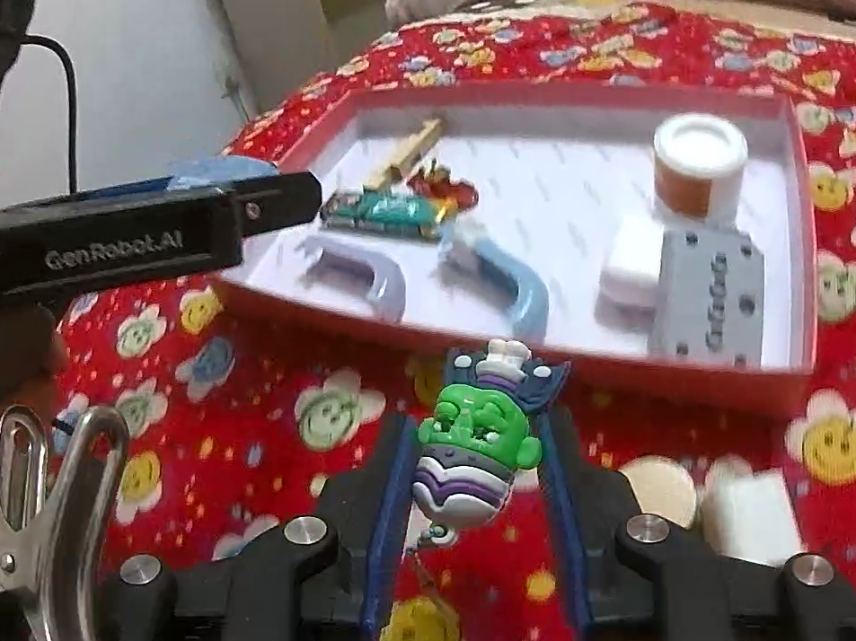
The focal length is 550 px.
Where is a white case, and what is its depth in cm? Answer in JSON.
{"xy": [630, 269], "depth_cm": 21.2}
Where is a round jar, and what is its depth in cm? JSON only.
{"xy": [698, 160], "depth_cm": 20.9}
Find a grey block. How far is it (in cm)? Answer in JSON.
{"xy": [708, 299], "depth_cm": 19.4}
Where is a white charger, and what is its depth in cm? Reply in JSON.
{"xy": [749, 520], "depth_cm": 13.6}
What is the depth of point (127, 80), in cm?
115.4
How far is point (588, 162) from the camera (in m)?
0.295
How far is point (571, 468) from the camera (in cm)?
9.4
